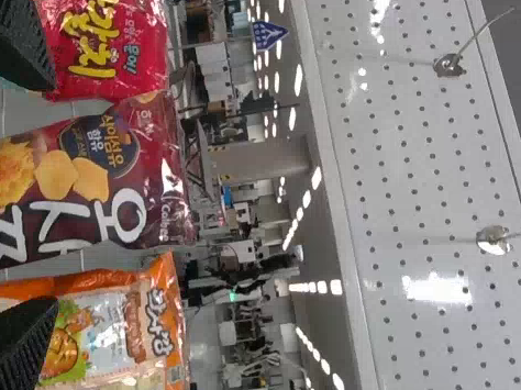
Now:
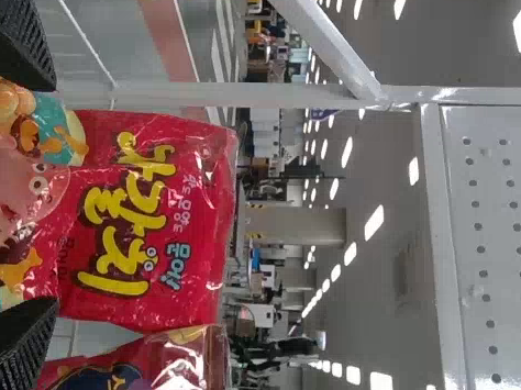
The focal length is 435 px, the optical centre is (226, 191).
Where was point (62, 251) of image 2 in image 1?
[55, 56]
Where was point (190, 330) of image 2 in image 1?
[148, 94]
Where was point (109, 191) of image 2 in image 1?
[78, 15]
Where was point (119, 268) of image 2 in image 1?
[94, 61]
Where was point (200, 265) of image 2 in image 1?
[147, 59]
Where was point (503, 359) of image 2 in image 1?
[345, 79]
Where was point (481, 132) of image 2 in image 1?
out of view
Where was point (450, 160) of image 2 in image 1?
out of view
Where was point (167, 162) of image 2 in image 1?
out of view
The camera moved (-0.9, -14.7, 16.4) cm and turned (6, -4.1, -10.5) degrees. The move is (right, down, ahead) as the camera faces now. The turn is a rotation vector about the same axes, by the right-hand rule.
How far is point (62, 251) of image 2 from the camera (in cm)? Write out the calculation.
Match in image 1: (55, 56)
Lens distortion: small
Without the rotation = (55, 56) rotated by (-6, 4.1, 10.5) degrees = (116, 82)
Parallax in y = 82 - 251 = -169 px
Pixels from centre = 82 - 191 = -109 px
Depth = (focal length * move down - pixels from centre * move ahead) / parallax = (435 * (-14.7) - (-109) * 16.4) / (-169) = (-6394.5 - (-1787.6)) / (-169) = -4606.9 / (-169) = 27.3 cm
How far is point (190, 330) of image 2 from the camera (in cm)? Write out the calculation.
Match in image 1: (148, 94)
Lens distortion: small
Without the rotation = (148, 94) rotated by (-6, 4.1, 10.5) degrees = (195, 132)
Parallax in y = 132 - 330 = -198 px
Pixels from centre = 132 - 191 = -59 px
Depth = (focal length * move down - pixels from centre * move ahead) / parallax = (435 * (-14.7) - (-59) * 16.4) / (-198) = (-6394.5 - (-967.6)) / (-198) = -5426.9 / (-198) = 27.4 cm
